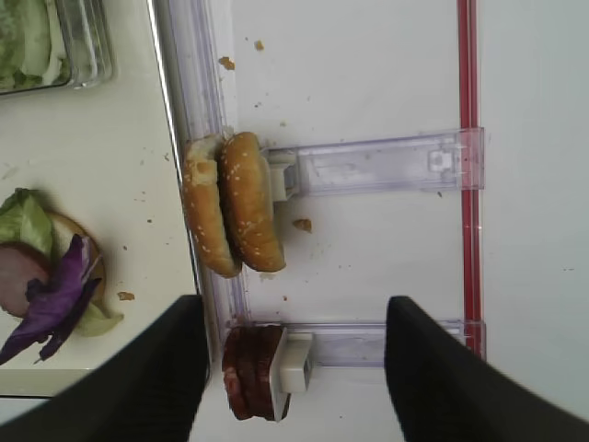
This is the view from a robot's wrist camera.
Along the approach direction, how far must the gripper still advance to reach the red strip (centimeters)? Format: JSON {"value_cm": 16.2}
Need to align with the torn bun located at (244, 183): what's my horizontal and vertical correction (centimeters)? Format: JSON Use signs: + is right and up. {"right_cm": -2.6, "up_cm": 0.0}
Still short of the torn bun located at (244, 183) after the jaws advance 5 centimeters straight ahead? Format: JSON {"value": true}
Tell me the sideways offset of the red strip relative to the end effector. Report lengths in centimeters. Format: JSON Count right as positive. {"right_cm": 11.9}
